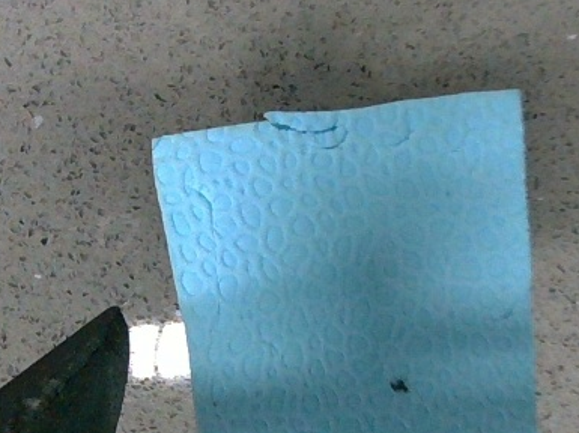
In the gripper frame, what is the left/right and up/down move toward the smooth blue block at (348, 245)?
left by 0.6 cm, then up by 1.5 cm
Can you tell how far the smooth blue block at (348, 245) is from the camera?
9.8 cm
